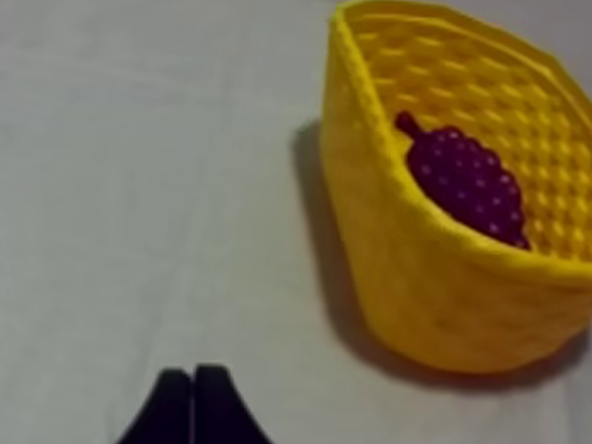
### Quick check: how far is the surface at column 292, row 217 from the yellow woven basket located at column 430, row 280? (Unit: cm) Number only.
13.3

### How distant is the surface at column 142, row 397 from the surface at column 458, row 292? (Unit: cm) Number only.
14.7

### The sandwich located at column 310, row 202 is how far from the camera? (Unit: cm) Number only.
can't see any sandwich

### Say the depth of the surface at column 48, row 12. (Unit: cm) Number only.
49.6

